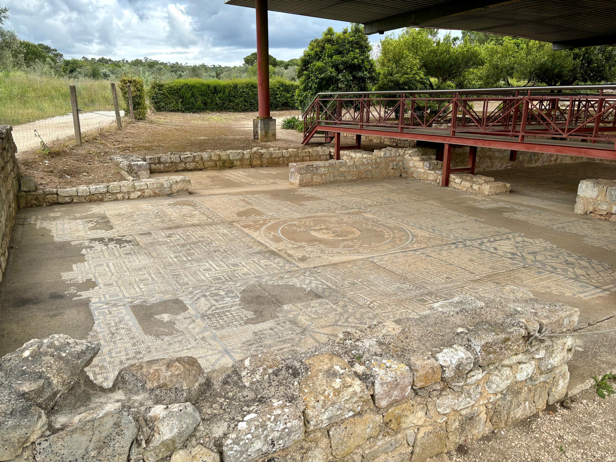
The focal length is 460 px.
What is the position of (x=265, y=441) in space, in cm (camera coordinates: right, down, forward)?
(-19, 96, 209)

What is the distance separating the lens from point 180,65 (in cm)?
5022

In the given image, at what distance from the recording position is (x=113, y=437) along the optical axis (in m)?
1.87

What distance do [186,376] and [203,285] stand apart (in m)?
3.08

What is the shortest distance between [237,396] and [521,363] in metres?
1.88

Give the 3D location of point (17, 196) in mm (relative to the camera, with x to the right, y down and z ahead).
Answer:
(-5348, -643, 8422)

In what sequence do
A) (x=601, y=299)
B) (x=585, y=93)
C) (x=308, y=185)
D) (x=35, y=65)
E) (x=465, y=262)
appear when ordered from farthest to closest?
(x=35, y=65) > (x=585, y=93) > (x=308, y=185) > (x=465, y=262) > (x=601, y=299)

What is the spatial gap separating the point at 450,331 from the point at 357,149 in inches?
474

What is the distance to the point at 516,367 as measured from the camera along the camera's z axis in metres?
2.97

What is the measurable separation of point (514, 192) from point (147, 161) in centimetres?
930

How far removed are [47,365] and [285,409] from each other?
1.07 m

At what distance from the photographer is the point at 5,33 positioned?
85.3 feet

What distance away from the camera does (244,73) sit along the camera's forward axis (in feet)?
148

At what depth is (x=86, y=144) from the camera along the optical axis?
43.1 ft

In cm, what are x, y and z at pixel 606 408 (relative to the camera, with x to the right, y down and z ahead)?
(212, 126, 325)

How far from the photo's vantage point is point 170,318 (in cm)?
446

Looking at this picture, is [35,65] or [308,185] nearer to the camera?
[308,185]

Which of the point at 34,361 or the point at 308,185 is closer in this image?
the point at 34,361

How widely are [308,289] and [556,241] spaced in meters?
4.20

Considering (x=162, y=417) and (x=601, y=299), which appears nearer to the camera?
(x=162, y=417)

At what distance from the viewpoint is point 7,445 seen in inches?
67.2

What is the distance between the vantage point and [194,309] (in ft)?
15.3

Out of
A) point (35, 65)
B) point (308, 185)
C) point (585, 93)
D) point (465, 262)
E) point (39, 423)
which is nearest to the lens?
point (39, 423)
